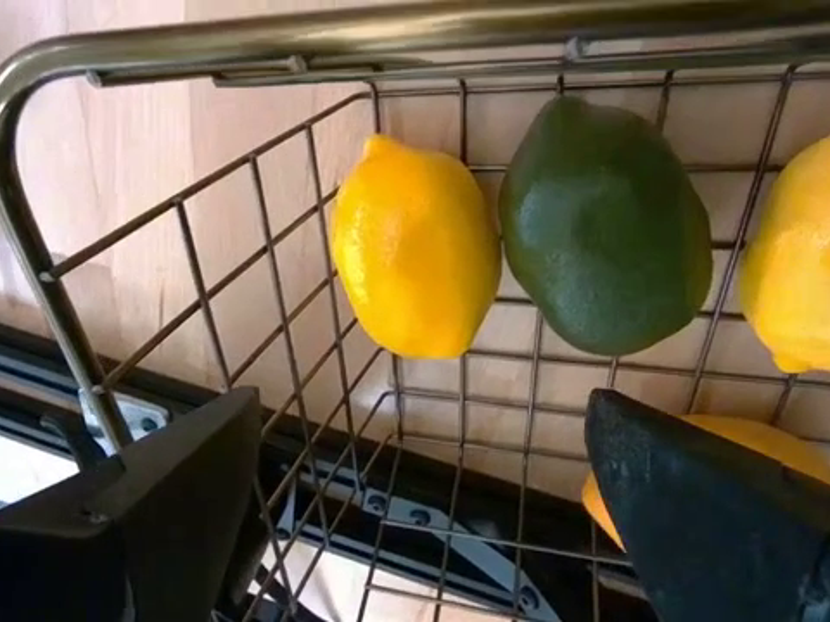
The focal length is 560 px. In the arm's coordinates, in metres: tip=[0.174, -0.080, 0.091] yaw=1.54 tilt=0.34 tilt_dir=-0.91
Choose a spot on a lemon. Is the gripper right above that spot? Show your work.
Lemon: pixel (415, 241)
Going straight down, the gripper lands at: (447, 276)
Offset right in the image: about -0.009 m
Offset up in the image: about 0.010 m
Image right, in the arm's axes = (cos(yaw), sin(yaw)) = (cos(1.54), sin(1.54)) = (0.031, 1.000)
Image up, in the arm's axes = (-sin(yaw), cos(yaw)) = (-1.000, 0.031)
Move = offset right * image right + offset up * image up = -0.009 * (0.031, 1.000) + 0.010 * (-1.000, 0.031) = (-0.010, -0.009) m
New position = tip + move = (0.174, -0.080) + (-0.010, -0.009) = (0.164, -0.089) m
Length of the move = sqrt((-0.010)^2 + (-0.009)^2) = 0.013 m
Lined up (within 0.02 m)? 0.013 < 0.02, so yes
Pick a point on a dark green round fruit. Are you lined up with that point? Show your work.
Dark green round fruit: pixel (604, 223)
Going straight down, the gripper lands at: (447, 276)
Offset right in the image: about 0.037 m
Offset up in the image: about 0.020 m
Image right, in the arm's axes = (cos(yaw), sin(yaw)) = (cos(1.54), sin(1.54)) = (0.031, 1.000)
Image up, in the arm's axes = (-sin(yaw), cos(yaw)) = (-1.000, 0.031)
Move = offset right * image right + offset up * image up = 0.037 * (0.031, 1.000) + 0.020 * (-1.000, 0.031) = (-0.019, 0.038) m
New position = tip + move = (0.174, -0.080) + (-0.019, 0.038) = (0.155, -0.042) m
Length of the move = sqrt((-0.019)^2 + 0.038^2) = 0.042 m
Lined up (within 0.02 m)? 0.042 >= 0.02, so no
